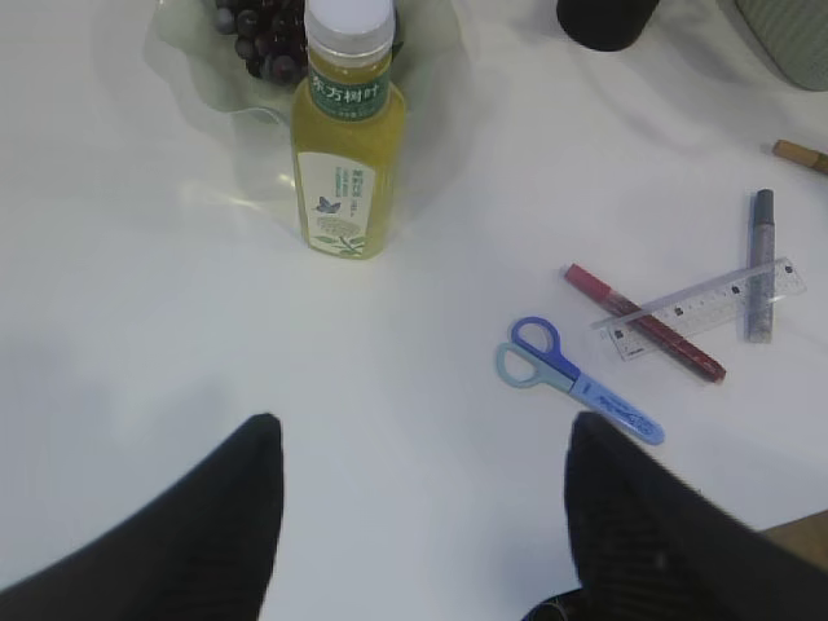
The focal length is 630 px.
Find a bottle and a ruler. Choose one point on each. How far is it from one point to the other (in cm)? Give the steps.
Bottle: pixel (349, 109), depth ~ 31.7 cm
Ruler: pixel (714, 303), depth ~ 46.6 cm
Offset in the image plane ~ 26.9 cm
Depth offset = 46.6 - 31.7 = 14.9 cm
Distance = sqrt(offset in the image plane**2 + depth offset**2) = sqrt(26.9**2 + 14.9**2) = 30.8 cm
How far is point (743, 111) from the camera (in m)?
0.552
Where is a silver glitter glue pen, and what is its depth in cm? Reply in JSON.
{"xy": [763, 232], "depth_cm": 49.3}
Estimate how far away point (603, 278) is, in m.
0.475
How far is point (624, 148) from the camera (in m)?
0.523
